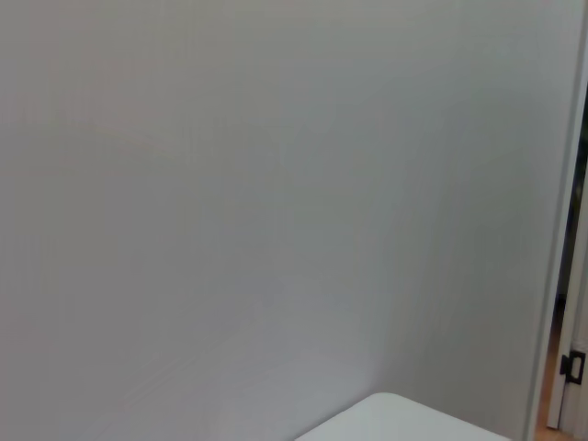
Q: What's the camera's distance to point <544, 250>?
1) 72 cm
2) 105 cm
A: 2
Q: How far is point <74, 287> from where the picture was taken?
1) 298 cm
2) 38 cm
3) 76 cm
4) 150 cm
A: 2
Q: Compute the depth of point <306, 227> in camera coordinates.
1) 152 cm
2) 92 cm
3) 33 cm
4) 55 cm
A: 4
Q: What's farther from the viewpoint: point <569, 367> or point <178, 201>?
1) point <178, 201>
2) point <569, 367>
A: 2
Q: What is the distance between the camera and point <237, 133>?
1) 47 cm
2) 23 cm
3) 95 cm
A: 1
